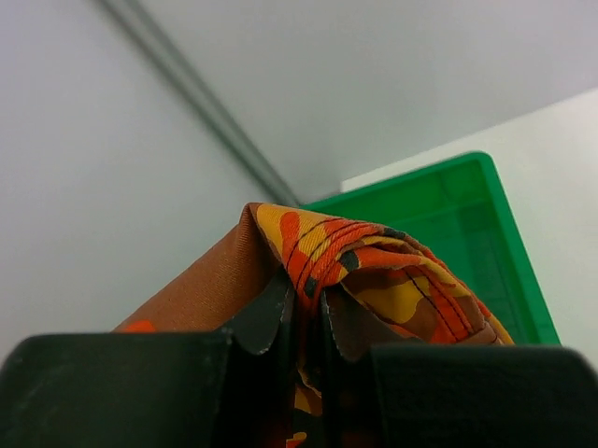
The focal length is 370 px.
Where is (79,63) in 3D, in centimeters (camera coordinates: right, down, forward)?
(-18.9, -13.6, 30.4)

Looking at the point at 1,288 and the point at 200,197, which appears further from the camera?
the point at 200,197

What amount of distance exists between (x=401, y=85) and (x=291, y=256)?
14.06 inches

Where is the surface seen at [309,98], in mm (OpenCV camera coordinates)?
(7, -146, 421)

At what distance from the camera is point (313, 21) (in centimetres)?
35.8

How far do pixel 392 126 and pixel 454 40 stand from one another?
0.370 ft

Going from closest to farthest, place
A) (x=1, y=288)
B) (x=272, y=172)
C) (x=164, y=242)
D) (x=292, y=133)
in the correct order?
(x=1, y=288), (x=164, y=242), (x=292, y=133), (x=272, y=172)

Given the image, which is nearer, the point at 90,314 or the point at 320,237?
the point at 320,237

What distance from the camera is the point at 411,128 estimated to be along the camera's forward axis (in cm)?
44.7

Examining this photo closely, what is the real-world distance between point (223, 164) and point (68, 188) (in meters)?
0.207

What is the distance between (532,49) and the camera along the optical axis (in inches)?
14.58

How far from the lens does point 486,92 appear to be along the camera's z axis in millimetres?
408

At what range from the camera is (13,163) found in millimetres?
236

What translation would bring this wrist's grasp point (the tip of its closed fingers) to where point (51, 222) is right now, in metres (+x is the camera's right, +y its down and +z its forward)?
(-0.173, -0.020, 0.097)

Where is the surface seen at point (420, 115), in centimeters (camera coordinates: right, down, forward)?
(13.8, -13.0, 43.3)

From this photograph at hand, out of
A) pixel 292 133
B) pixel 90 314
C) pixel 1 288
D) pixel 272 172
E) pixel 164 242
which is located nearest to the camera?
pixel 1 288

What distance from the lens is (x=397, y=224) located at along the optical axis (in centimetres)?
42.0

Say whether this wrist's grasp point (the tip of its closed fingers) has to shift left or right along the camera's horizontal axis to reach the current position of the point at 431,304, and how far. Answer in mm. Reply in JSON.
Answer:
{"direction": "right", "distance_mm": 45}

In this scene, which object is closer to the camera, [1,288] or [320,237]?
[320,237]

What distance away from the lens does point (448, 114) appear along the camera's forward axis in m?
0.430

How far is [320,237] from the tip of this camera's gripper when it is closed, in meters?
0.042

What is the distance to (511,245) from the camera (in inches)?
11.84

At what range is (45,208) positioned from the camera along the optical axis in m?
0.245

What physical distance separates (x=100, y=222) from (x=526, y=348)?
304 mm

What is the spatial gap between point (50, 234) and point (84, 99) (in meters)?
0.123

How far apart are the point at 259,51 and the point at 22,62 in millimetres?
208

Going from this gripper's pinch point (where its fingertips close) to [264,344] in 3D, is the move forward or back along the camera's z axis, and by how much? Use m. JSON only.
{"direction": "back", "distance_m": 0.081}
